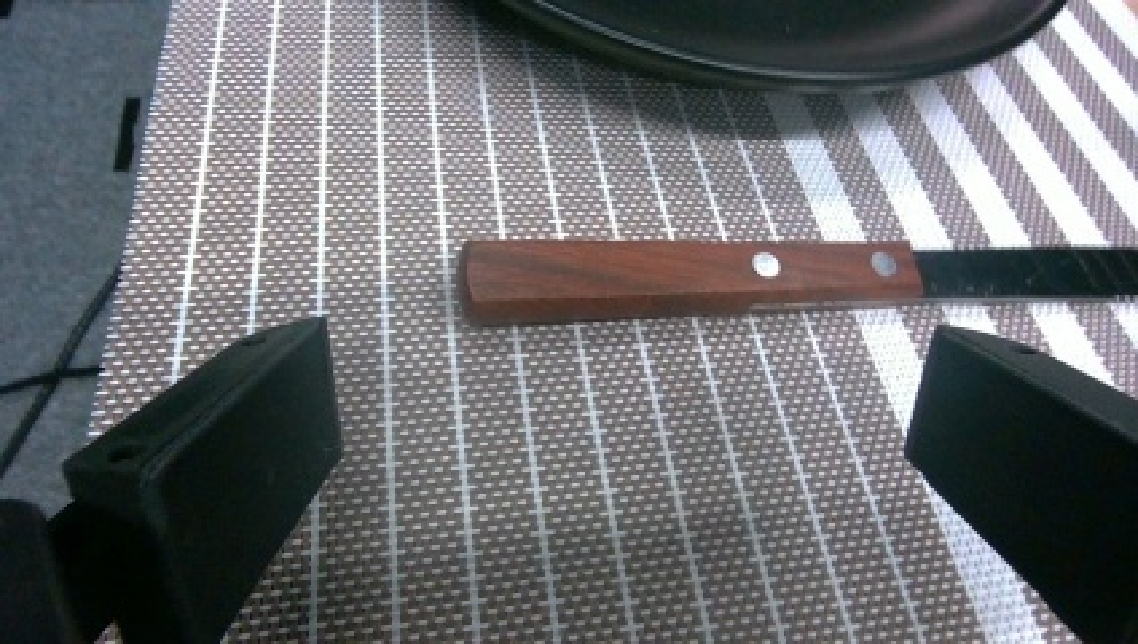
Query: Any idea how far the brown handle at (527, 280) is from the placemat at (629, 481)?
[a] 1.7 inches [b] 0.4 inches [c] 0.8 inches [d] 3.6 inches
Result: [a]
Query: Hey, how wide's the brown handle?
Result: 0.6 inches
Query: What is the real-world size of the brown handle at its longest?
[a] 7.2 inches [b] 4.0 inches [c] 13.0 inches [d] 2.2 inches
Result: [b]
Query: depth of the placemat
[a] 2.7 inches [b] 4.3 inches
Result: [b]
